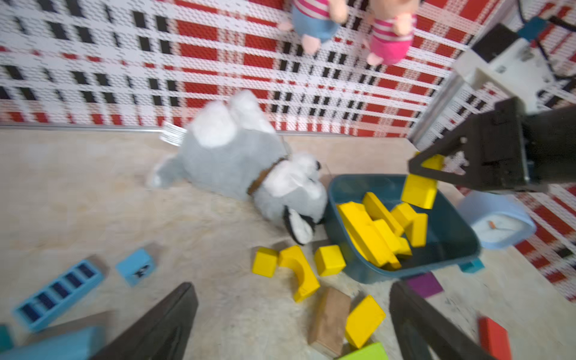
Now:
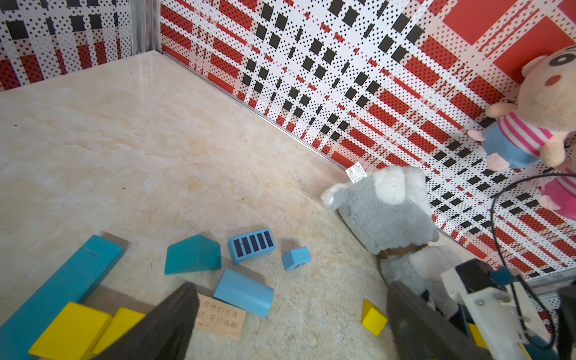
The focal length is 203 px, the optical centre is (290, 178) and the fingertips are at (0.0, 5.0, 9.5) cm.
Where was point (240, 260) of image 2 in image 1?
[43, 322]
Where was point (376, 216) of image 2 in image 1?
[214, 166]
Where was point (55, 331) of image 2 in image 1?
out of view
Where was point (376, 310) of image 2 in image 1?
[262, 252]
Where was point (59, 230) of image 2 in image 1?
out of view
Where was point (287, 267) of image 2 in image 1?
[133, 282]
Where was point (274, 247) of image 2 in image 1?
[103, 272]
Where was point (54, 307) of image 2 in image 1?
out of view
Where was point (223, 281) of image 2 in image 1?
out of view
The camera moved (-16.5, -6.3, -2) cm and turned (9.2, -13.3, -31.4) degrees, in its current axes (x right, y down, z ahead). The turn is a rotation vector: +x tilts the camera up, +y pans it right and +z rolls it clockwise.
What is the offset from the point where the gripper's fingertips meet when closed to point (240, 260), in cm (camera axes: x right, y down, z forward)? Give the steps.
In image 1: (43, 322)
Lens distortion: small
Corrected for the turn = (43, 322) rotated by (-9.2, 13.3, 31.4) degrees = (88, 212)
Shift in x = 88 - 240 = -152 px
Pixels from centre = 88 - 290 = -202 px
Depth = (focal length * move right - pixels from centre * move ahead) / shift = (203 * (-16.5) - (-202) * (-2)) / (-152) = (-3349.5 - 404) / (-152) = -3753.5 / (-152) = 24.7 cm
Right of the camera ~ -6.2 cm
Down from the camera ~ 9.4 cm
Offset = (right, down, depth) - fingertips = (-6.2, 9.4, 24.7) - (0.0, 5.0, 9.5) = (-6.2, 4.4, 15.2) cm
Between the fingers? no
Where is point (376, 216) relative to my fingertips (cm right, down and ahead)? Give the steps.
In image 1: (214, 166)
Lens distortion: small
Corrected for the turn = (214, 166) rotated by (-9.2, 13.3, 31.4) degrees = (270, 174)
Shift in x = 270 - 376 = -106 px
Pixels from centre = 270 - 290 = -20 px
Depth = (focal length * move right - pixels from centre * move ahead) / shift = (203 * (-16.5) - (-20) * (-2)) / (-106) = (-3349.5 - 40) / (-106) = -3389.5 / (-106) = 32.0 cm
Right of the camera ~ 13.5 cm
Down from the camera ~ 5.6 cm
Offset = (right, down, depth) - fingertips = (13.5, 5.6, 32.0) - (0.0, 5.0, 9.5) = (13.5, 0.6, 22.5) cm
Between the fingers? no
